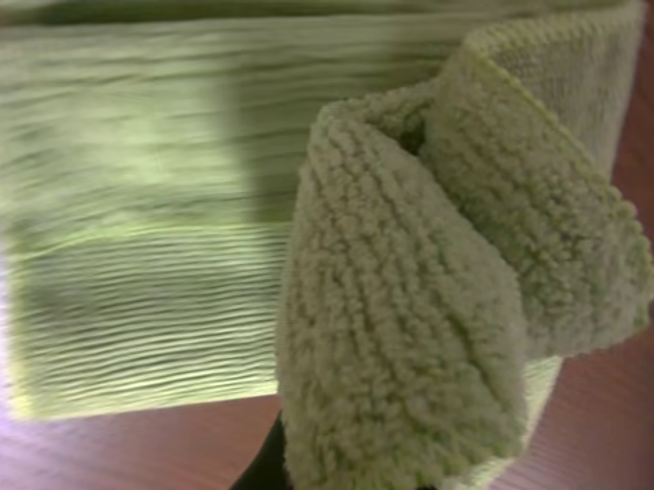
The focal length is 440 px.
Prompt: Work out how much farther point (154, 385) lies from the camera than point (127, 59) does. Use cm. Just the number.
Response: 3.3

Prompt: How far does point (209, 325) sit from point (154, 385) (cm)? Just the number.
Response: 2.7

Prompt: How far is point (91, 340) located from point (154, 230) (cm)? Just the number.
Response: 4.0

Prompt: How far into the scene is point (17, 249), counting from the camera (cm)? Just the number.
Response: 12.1

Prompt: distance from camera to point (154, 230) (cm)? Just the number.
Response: 12.9

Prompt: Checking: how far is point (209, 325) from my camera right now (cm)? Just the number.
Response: 14.0

